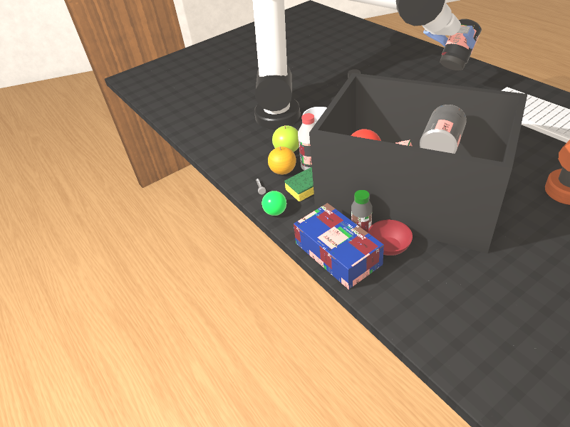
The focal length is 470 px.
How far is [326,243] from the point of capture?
0.941m

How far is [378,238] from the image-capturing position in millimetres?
1013

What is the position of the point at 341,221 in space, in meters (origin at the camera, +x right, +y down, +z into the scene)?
(0.118, 0.017, 0.982)

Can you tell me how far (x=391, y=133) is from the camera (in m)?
1.166

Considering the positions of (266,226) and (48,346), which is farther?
(48,346)

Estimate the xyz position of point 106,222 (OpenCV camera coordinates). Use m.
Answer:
(-0.957, 0.048, 2.532)

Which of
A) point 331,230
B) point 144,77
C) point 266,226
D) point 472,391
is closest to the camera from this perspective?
point 472,391

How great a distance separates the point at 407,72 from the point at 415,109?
0.506m

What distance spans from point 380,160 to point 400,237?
0.185 metres

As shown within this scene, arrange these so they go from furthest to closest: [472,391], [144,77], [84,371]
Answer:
1. [84,371]
2. [144,77]
3. [472,391]

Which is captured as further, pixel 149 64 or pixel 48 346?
pixel 48 346

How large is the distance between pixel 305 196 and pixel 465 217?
37.3 centimetres

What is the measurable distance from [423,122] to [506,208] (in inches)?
10.58

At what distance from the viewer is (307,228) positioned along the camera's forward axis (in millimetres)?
977

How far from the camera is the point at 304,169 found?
1.217 meters

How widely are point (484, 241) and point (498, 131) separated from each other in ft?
0.875

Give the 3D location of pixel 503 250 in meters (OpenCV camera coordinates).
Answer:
(0.445, 0.076, 0.963)

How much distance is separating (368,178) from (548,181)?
1.398ft

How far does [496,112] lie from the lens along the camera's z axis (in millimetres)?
1016

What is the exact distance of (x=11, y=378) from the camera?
1.900m

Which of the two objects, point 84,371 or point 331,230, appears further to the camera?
point 84,371

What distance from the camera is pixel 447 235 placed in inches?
38.43

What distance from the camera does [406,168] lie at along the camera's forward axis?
908 mm
